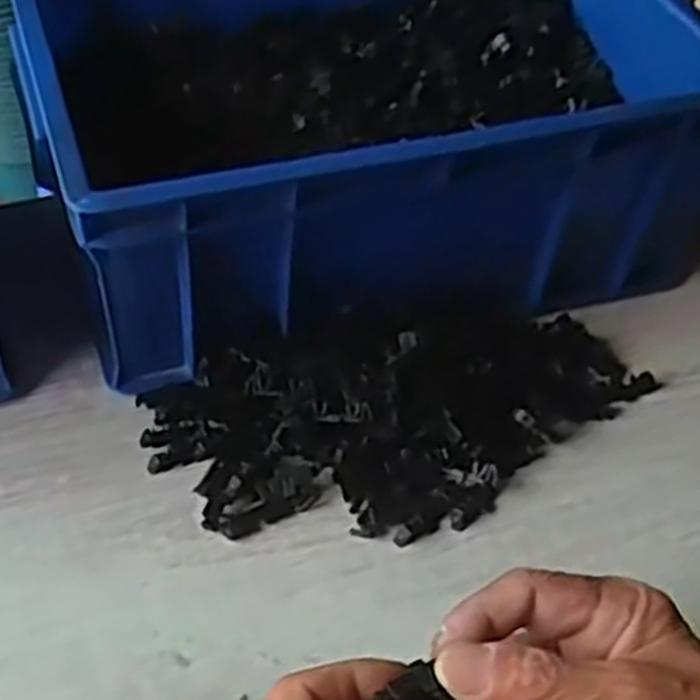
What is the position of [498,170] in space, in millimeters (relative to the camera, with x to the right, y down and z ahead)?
(67, -81, 473)

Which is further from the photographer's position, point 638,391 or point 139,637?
point 638,391

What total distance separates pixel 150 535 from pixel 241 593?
0.05 meters

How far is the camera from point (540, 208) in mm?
502

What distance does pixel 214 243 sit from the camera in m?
0.45

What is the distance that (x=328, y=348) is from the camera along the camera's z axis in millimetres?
500

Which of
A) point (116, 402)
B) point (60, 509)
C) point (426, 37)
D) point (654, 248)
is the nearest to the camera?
point (60, 509)

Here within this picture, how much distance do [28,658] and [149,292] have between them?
0.589 ft

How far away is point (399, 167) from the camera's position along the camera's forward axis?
1.481 feet

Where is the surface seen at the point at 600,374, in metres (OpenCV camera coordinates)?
(0.131, 0.014, 0.535)

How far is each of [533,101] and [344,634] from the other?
1.096 feet

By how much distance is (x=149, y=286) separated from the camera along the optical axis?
1.529 ft

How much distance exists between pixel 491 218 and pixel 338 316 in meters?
0.09

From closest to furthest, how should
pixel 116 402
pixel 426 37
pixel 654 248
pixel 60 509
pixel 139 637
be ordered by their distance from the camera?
pixel 139 637
pixel 60 509
pixel 116 402
pixel 654 248
pixel 426 37

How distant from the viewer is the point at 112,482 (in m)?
0.46

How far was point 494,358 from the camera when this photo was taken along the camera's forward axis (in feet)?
1.66

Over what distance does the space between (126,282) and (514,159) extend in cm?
18.6

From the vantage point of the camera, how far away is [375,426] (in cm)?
47.1

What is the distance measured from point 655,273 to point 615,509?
161mm

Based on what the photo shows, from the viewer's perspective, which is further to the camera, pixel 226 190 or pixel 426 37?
pixel 426 37

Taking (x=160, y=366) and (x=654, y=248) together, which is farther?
(x=654, y=248)

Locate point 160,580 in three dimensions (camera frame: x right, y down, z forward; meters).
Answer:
(-0.085, 0.104, 0.428)

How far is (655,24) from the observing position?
565 mm
